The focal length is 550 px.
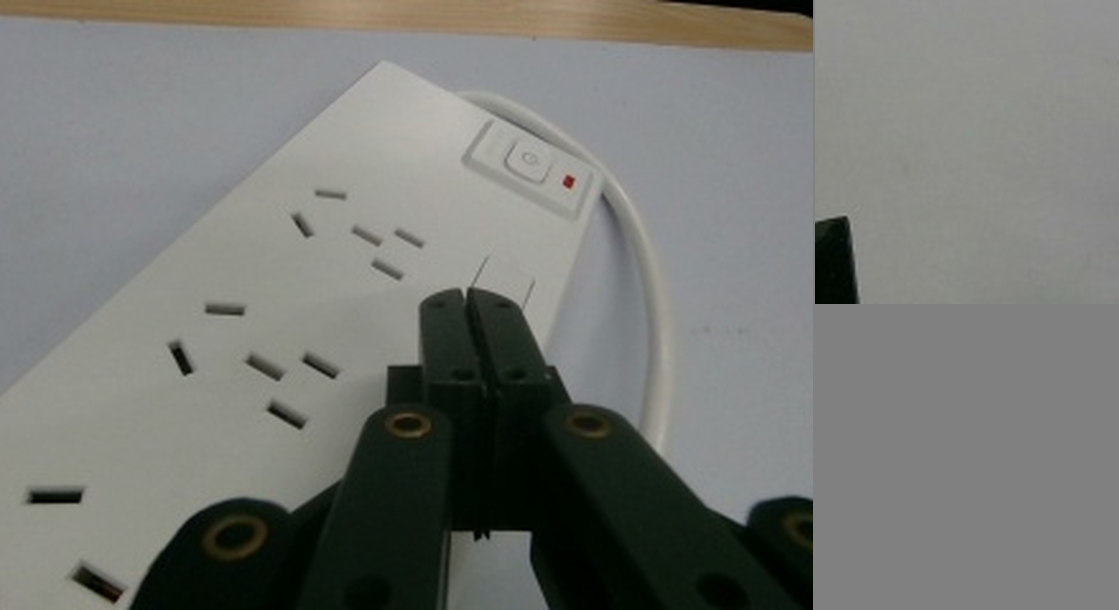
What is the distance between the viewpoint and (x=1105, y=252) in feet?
0.50

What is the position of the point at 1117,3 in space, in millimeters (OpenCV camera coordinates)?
(65, -64, 234)

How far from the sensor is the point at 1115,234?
0.506 ft

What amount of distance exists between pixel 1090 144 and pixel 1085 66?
1.64 inches

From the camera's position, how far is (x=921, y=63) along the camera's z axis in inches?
9.50

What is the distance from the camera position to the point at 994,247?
0.16 m

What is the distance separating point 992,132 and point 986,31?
0.211ft

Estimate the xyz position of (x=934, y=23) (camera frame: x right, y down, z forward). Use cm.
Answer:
(-1.4, -5.8, 26.1)

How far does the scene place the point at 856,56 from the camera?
0.850ft

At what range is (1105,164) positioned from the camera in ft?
0.57

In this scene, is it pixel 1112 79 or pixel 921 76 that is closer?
pixel 1112 79

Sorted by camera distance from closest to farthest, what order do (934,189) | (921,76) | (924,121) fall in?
(934,189), (924,121), (921,76)

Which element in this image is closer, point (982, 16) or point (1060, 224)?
point (1060, 224)

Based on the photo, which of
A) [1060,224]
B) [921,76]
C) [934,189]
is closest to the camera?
[1060,224]

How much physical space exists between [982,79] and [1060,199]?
0.07 m

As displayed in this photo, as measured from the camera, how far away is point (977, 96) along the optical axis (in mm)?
216

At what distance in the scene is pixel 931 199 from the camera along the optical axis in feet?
0.61

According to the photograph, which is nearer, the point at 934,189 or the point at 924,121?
the point at 934,189

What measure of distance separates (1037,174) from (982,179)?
0.062ft

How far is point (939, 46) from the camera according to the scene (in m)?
0.25

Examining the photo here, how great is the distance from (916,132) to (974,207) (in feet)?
0.15

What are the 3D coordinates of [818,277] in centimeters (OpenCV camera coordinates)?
(-2.2, 1.9, 8.4)

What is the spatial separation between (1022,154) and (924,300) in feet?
0.20
